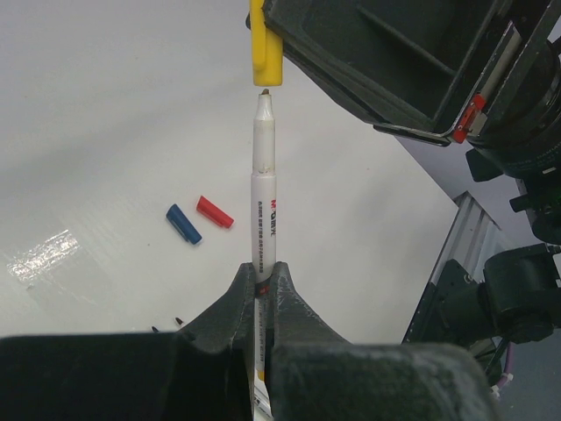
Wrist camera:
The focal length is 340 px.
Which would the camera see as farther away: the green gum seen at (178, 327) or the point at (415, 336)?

can't see any green gum

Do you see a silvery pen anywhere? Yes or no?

yes

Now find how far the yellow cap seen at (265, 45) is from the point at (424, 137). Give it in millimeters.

79

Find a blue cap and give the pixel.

(182, 224)

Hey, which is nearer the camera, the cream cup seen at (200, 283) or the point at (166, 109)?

no cream cup visible

